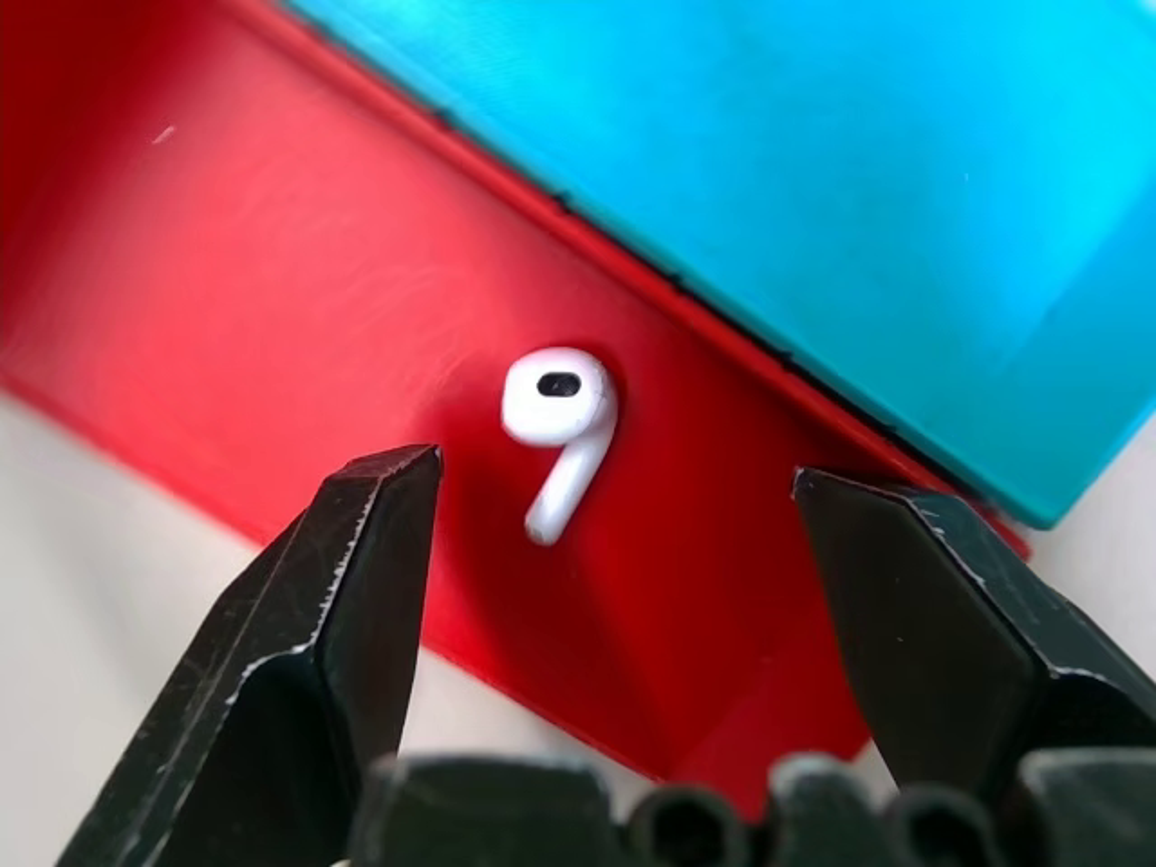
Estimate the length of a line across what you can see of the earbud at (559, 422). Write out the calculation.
Real size ~ 2.8 cm
Opposite edges: (559, 349), (559, 533)
Size in pixels = 533 - 349 = 184 px
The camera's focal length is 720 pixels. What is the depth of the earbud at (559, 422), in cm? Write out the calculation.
Distance from the camera = focal length * real size / size in pixels = 720 * 2.8 / 184 = 11.0 cm
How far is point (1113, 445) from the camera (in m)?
0.088
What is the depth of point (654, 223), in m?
0.096
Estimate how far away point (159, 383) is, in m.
0.115
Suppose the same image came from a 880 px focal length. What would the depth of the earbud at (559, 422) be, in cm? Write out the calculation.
Distance from the camera = focal length * real size / size in pixels = 880 * 2.8 / 184 = 13.4 cm
